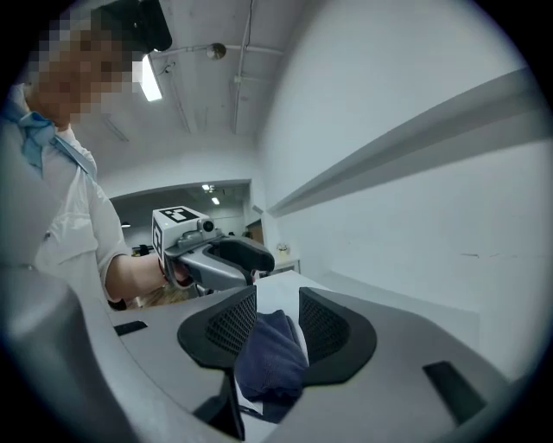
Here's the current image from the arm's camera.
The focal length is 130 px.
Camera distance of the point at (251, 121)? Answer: around 6.5 feet
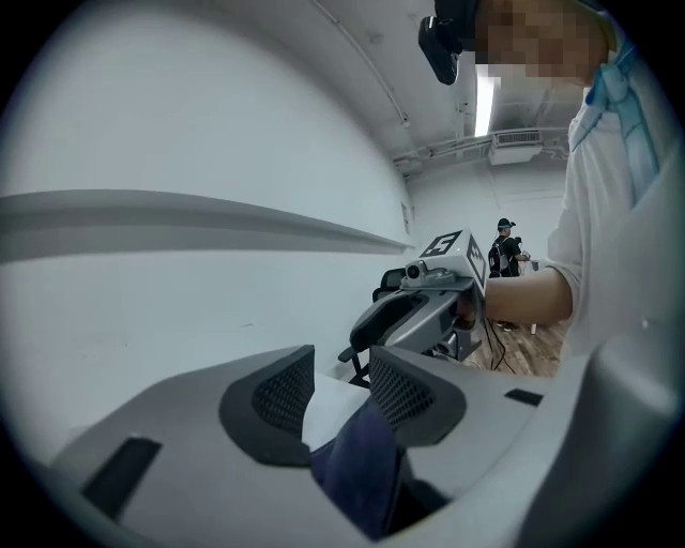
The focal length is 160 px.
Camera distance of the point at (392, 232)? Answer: around 6.2 feet
